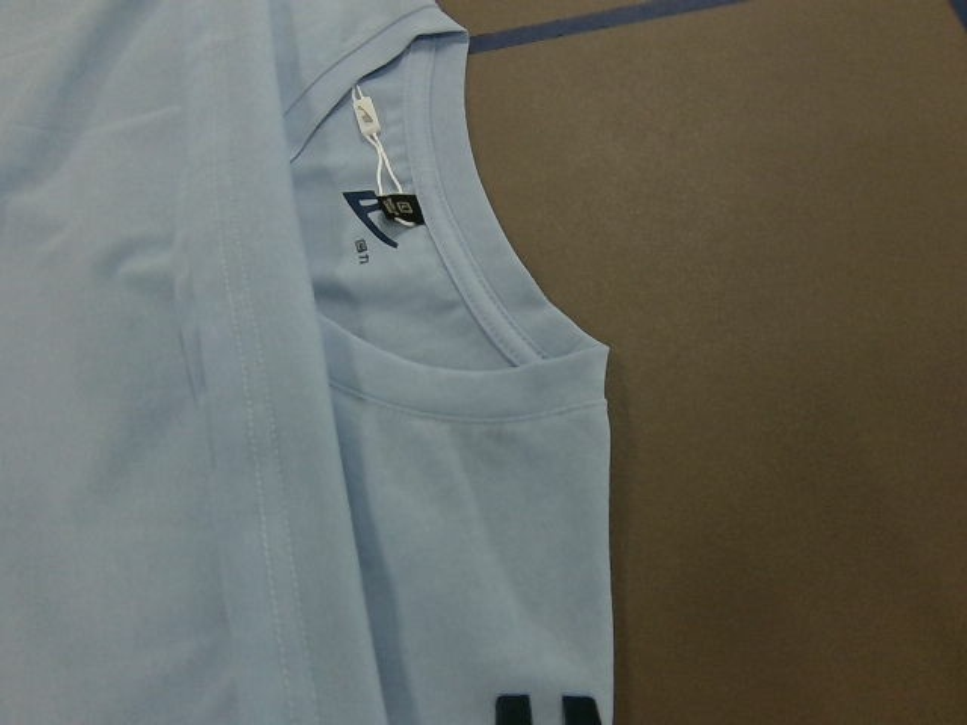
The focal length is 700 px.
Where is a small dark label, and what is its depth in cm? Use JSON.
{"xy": [398, 204], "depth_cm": 26.6}
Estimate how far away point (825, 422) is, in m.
0.213
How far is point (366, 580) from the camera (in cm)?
20.9
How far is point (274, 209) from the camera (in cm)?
26.3
